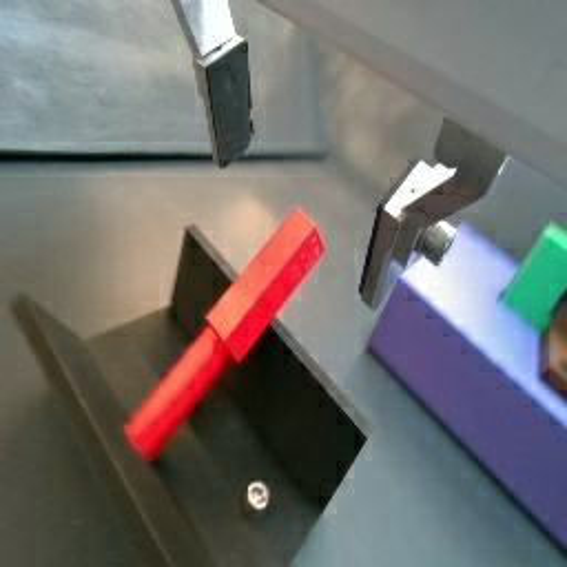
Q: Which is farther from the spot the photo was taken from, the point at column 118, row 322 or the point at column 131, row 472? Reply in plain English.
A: Measured from the camera, the farther of the point at column 118, row 322 and the point at column 131, row 472 is the point at column 118, row 322.
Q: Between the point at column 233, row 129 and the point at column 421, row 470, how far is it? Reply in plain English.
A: Straight-line distance, the point at column 421, row 470 to the point at column 233, row 129: 18.4 cm.
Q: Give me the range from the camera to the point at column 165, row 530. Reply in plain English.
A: In camera coordinates, the point at column 165, row 530 has a depth of 10.6 cm.
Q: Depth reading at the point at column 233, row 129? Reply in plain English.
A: Measured from the camera, the point at column 233, row 129 is 15.9 cm away.
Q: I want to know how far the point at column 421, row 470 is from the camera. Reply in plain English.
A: Relative to the camera, the point at column 421, row 470 sits at a depth of 21.1 cm.
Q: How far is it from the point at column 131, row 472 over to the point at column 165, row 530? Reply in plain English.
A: Taking depth into account, the point at column 131, row 472 and the point at column 165, row 530 are 1.8 cm apart.
